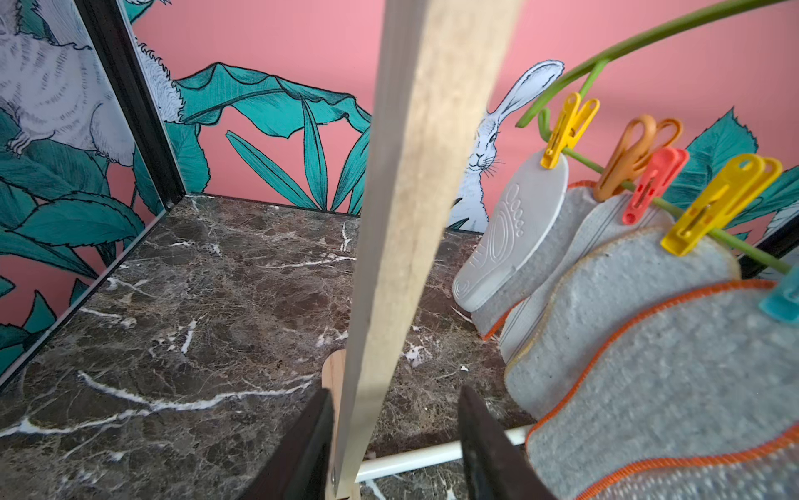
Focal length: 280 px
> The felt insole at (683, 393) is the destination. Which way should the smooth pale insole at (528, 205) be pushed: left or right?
right
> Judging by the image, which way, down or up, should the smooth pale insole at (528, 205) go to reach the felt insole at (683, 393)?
down
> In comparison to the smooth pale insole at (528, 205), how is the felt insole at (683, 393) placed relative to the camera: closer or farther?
closer
